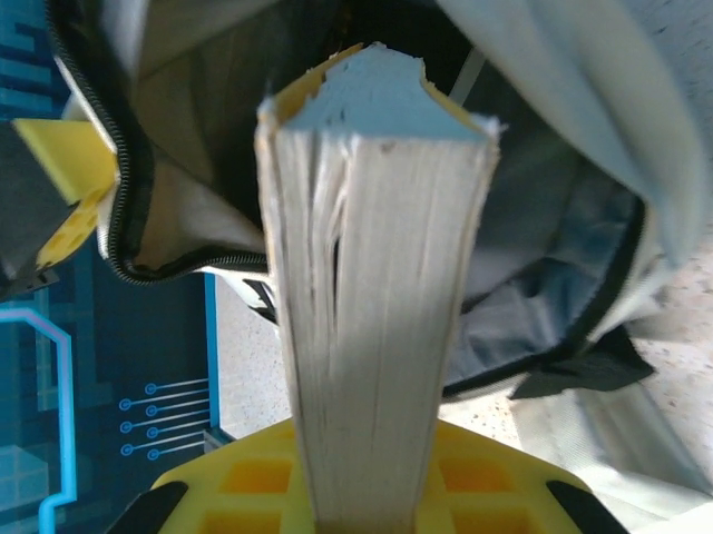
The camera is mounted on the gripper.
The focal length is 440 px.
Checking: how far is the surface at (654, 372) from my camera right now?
Close to 215 millimetres.

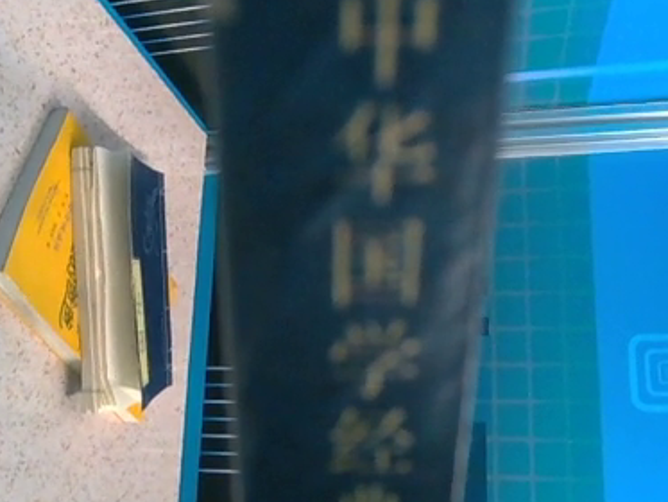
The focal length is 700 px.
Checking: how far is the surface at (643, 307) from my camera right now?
Close to 687 millimetres.

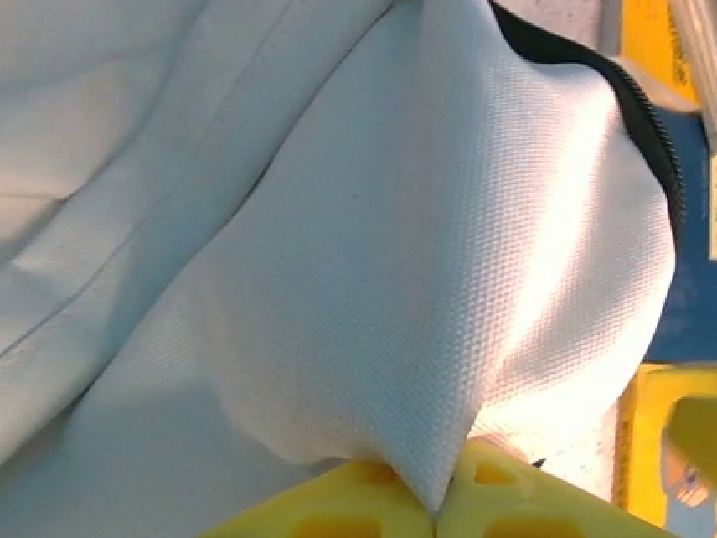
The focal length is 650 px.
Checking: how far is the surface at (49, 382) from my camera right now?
Close to 204 millimetres.

